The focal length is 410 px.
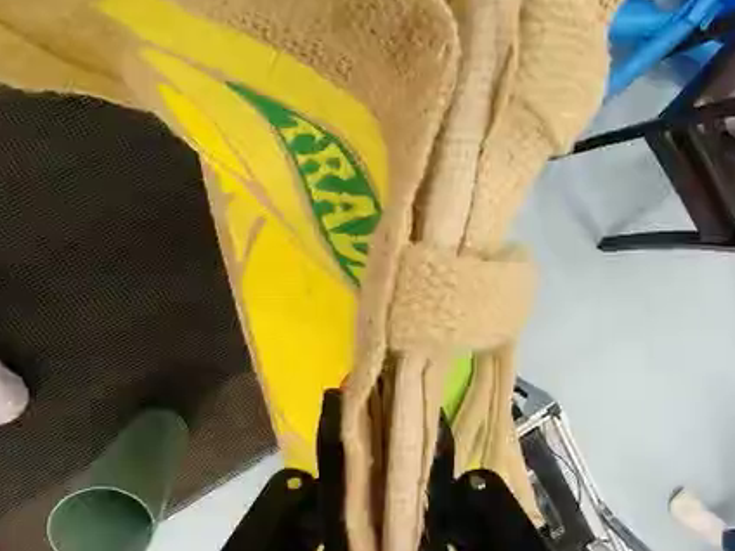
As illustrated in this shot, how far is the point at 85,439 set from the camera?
507mm

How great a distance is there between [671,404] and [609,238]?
0.667 meters

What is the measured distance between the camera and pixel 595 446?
1.364m

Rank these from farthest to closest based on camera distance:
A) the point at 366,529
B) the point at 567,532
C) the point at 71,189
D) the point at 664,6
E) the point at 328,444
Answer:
the point at 664,6 > the point at 567,532 > the point at 71,189 > the point at 328,444 > the point at 366,529

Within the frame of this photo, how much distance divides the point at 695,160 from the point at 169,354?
1.041 m

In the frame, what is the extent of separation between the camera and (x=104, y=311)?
49.4 centimetres

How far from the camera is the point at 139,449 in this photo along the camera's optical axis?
424 millimetres

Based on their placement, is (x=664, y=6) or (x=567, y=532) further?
(x=664, y=6)

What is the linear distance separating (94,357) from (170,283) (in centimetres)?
12.7

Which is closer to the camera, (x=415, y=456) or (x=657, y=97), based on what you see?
(x=415, y=456)

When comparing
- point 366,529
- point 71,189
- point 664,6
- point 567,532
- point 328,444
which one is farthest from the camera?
point 664,6

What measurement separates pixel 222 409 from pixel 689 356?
5.134ft

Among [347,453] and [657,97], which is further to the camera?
[657,97]

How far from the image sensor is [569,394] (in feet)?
4.357

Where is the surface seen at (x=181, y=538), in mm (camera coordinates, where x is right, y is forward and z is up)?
(-556, 1196, -785)

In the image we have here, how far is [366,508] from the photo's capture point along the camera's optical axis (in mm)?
111

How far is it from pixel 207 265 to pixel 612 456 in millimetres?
1512

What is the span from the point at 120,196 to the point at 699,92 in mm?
1049

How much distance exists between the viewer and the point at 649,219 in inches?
51.51

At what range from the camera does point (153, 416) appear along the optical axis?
49.6 centimetres

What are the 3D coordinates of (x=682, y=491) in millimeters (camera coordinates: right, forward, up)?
(1170, 1434, -803)

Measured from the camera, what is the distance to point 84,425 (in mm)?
504

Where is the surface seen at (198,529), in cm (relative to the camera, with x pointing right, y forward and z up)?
(-50.6, 120.2, -76.1)
